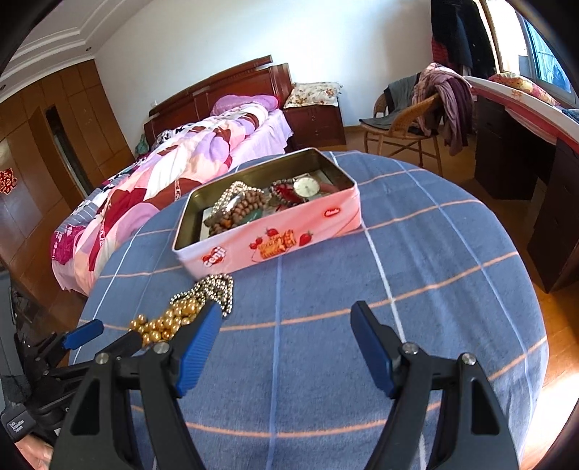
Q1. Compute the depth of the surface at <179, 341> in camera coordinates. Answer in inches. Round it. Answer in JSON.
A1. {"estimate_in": 3}

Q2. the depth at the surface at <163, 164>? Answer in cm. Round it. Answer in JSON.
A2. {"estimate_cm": 83}

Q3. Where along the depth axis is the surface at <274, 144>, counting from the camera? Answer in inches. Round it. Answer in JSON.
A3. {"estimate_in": 60}

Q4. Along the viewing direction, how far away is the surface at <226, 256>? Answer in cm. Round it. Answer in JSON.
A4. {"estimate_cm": 21}

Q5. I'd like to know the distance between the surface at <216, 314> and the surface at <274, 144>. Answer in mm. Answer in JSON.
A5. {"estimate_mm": 1635}

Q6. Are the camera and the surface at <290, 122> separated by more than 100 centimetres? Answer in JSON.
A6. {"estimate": true}

